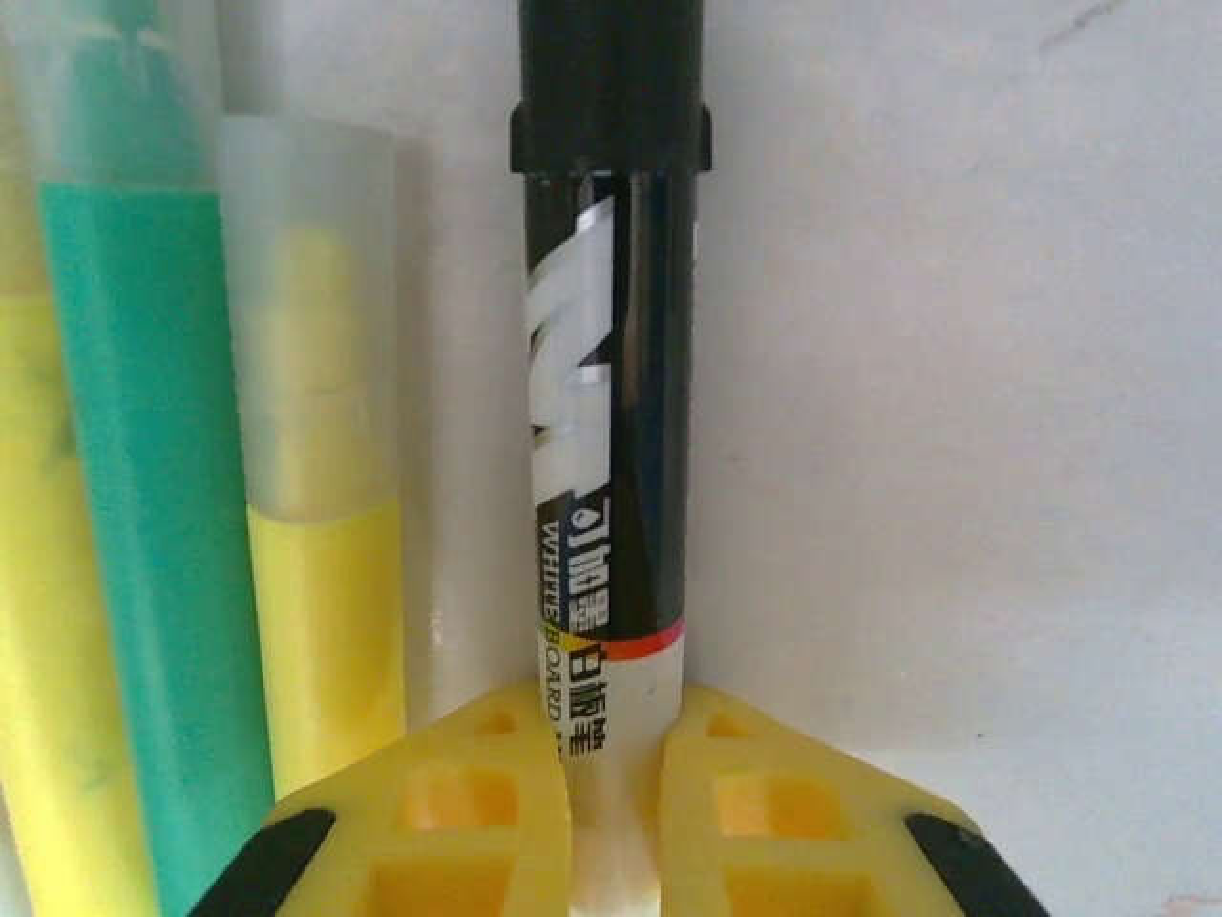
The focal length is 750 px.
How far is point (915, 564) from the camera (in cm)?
8.4
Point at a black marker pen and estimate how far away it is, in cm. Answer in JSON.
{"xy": [613, 128], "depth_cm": 5.8}
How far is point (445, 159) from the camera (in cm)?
7.1
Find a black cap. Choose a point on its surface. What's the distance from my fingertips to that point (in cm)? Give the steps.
Where the fingertips would meet: pixel (618, 727), depth: about 9.4 cm
Black cap: pixel (608, 65), depth: about 5.6 cm
Forward = object depth - fingertip depth = 5.6 - 9.4 = -3.8 cm
Right of the fingertips: about -0.1 cm
Down from the fingertips: about -6.3 cm
Straight-line distance = sqrt(forward^2 + right^2 + down^2) = sqrt((-3.8)^2 + (-0.1)^2 + (-6.3)^2) = 7.4 cm
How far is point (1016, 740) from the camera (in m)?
0.092
